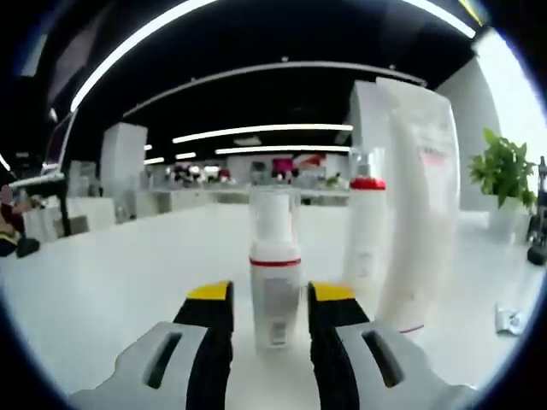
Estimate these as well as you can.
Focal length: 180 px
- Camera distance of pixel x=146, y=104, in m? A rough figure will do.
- about 2.7 m
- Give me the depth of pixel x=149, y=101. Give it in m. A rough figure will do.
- about 2.6 m
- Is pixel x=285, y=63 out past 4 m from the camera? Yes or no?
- no
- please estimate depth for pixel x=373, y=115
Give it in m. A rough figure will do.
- about 2.1 m
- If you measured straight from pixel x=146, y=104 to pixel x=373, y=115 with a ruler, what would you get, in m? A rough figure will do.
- about 4.2 m
